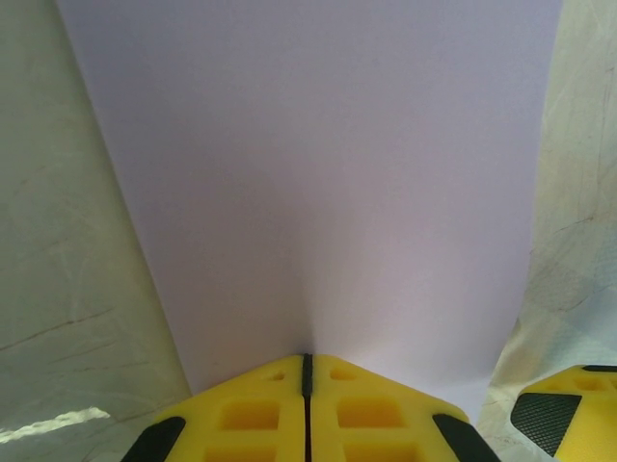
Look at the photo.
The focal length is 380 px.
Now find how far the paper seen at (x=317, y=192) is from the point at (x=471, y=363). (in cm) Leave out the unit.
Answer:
11
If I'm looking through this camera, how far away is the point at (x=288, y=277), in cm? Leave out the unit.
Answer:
8
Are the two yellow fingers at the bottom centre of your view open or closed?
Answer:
They are closed, with their tips pressed together.
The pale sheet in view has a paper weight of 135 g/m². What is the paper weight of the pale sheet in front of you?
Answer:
The pale sheet has a paper weight of 135 g/m².
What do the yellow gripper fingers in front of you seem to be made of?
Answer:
They seem to be made of plastic, with some dark pads on them.
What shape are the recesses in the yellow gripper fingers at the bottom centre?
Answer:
The larger recesses are roughly rectangular, with smaller, roughly triangular ones near the tips.
